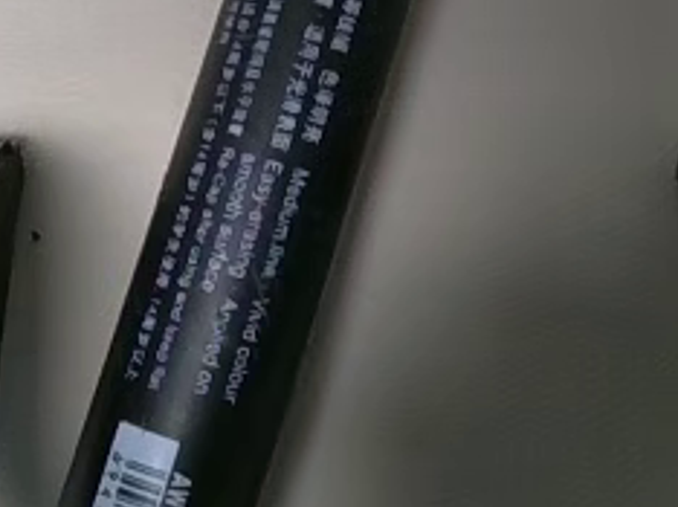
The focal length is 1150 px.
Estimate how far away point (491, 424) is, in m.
0.12
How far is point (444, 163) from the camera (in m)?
0.12
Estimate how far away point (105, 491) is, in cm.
10.5
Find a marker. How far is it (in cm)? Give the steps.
Pixel: (302, 65)
Edge pixels: (165, 179), (336, 235)
Size in the image = sqrt((336 - 165)^2 + (235 - 179)^2) = 180 px
Actual size ≈ 1.7 cm
Depth = focal length * actual size / size in the image = 1150 * 1.7 / 180 = 10.9 cm
